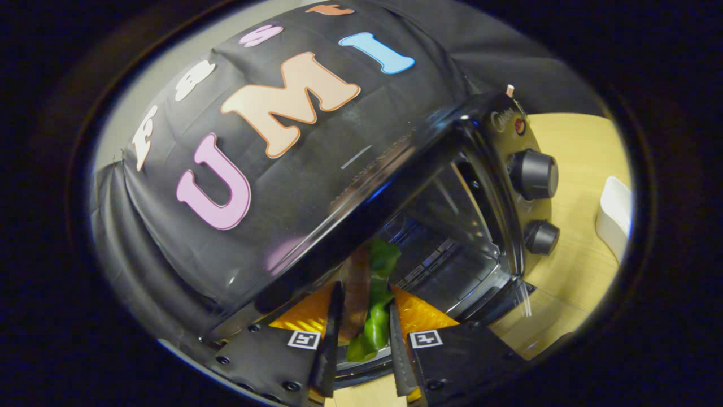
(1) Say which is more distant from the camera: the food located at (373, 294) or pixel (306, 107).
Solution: Pixel (306, 107)
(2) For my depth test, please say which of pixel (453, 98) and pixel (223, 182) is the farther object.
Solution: Pixel (453, 98)
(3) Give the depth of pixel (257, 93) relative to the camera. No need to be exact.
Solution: 37 cm
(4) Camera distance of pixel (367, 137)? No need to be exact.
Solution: 50 cm
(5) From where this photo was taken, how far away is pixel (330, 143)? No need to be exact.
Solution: 48 cm
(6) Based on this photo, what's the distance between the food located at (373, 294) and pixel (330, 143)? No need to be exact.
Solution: 48 cm
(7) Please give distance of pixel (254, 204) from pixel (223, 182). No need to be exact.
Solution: 14 cm
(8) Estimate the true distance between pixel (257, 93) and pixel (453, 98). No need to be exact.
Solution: 68 cm
